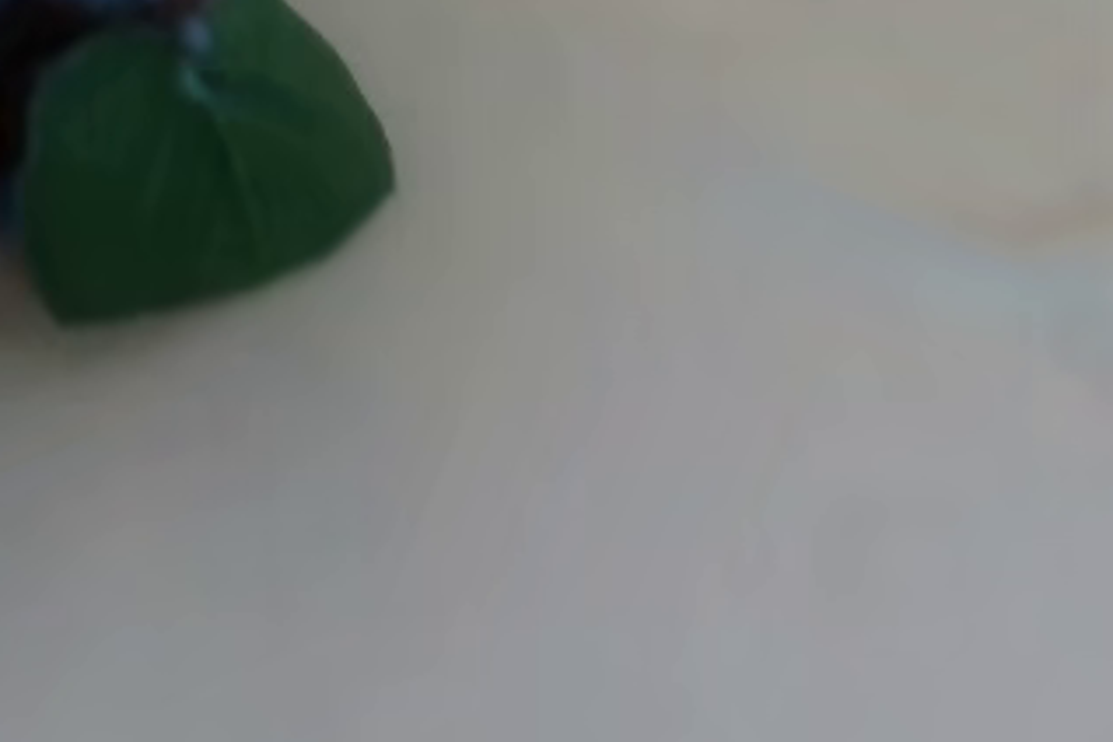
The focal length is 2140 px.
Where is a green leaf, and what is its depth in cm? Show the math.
Location: (197, 162)
Endpoints: (18, 232), (354, 83)
Apparent size = sqrt((354 - 18)^2 + (232 - 83)^2) = 368 px
Physical size ≈ 6.4 cm
Depth = focal length * physical size / apparent size = 2140 * 6.4 / 368 = 37.2 cm
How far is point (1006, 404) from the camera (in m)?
0.401
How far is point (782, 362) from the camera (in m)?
0.398
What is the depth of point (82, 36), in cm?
35.3
